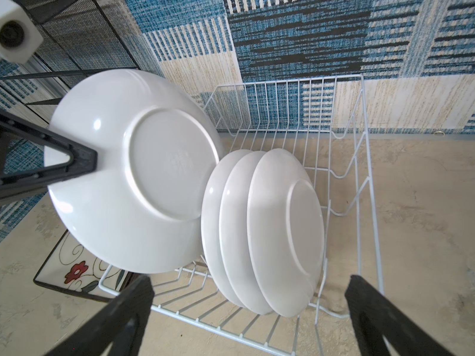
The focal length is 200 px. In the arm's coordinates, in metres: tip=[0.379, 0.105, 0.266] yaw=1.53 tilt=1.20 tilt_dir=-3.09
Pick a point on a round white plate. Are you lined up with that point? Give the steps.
Round white plate: at (286, 225)
Spot straight below the gripper: (291, 341)
Error right in the picture ~ 0.016 m, ignoring height (the point only appears left of the landing spot because of the viewpoint)
Error up in the picture ~ 0.084 m
Picture right, in the arm's axes = (cos(yaw), sin(yaw)) = (cos(1.53), sin(1.53)) = (0.041, 0.999)
Picture up, in the arm's axes = (-sin(yaw), cos(yaw)) = (-0.999, 0.041)
Move = error right * picture right + error up * picture up = 0.016 * (0.041, 0.999) + 0.084 * (-0.999, 0.041) = (-0.083, 0.019) m
Goal = tip + move = (0.379, 0.105) + (-0.083, 0.019) = (0.296, 0.124) m
Length of the move = sqrt((-0.083)**2 + 0.019**2) = 0.085 m
Lined up (within 0.02 m)? 0.085 >= 0.02, so no
